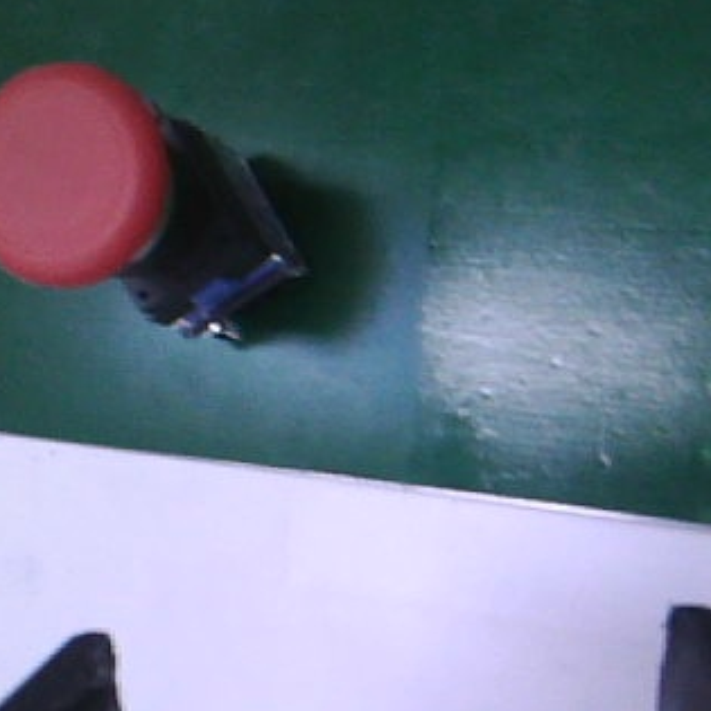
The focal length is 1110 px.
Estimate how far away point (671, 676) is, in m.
0.111
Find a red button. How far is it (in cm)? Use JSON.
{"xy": [66, 168], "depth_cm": 19.7}
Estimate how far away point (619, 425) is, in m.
0.233
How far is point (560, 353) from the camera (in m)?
0.236
